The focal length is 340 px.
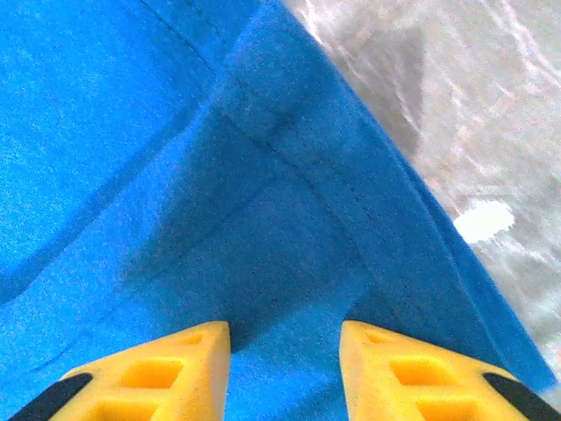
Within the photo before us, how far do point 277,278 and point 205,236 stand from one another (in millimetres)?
23

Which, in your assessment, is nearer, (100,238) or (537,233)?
(537,233)

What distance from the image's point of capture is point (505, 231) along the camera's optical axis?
7.8 cm

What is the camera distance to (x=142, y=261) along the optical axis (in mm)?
98

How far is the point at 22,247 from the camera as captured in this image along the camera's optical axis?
10.8 centimetres

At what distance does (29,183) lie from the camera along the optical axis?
0.329 feet

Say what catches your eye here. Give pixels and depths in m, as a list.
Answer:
- stitched hem (368, 210): 0.084 m

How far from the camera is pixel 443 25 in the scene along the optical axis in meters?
0.068

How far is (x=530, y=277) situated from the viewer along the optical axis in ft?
0.265

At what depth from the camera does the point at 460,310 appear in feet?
0.276

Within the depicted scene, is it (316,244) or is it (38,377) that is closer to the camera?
(316,244)

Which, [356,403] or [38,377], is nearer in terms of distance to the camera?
[356,403]

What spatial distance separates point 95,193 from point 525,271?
0.377 feet

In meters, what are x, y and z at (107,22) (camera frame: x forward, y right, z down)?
(0.081, -0.042, -0.044)

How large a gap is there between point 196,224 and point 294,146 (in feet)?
0.110

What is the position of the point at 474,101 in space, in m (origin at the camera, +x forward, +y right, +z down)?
(0.071, 0.040, -0.022)

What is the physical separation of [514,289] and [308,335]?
5.4cm

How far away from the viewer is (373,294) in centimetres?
8.9
